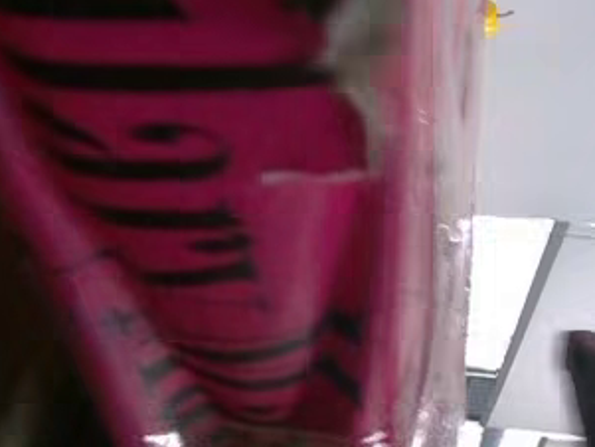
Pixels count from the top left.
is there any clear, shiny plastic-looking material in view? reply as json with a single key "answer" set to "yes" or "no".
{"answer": "yes"}

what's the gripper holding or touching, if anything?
can't tell for sure from this view

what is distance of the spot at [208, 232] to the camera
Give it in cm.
5.4 cm.

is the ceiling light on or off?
the ceiling light looks to be on, since its panel is glowing bright white.

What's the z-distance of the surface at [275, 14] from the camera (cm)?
4.8 cm.

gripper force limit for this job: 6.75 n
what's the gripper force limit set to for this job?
6.75 n

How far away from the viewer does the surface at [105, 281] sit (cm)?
5.7 cm.

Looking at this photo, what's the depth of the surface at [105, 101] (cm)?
5.1 cm.

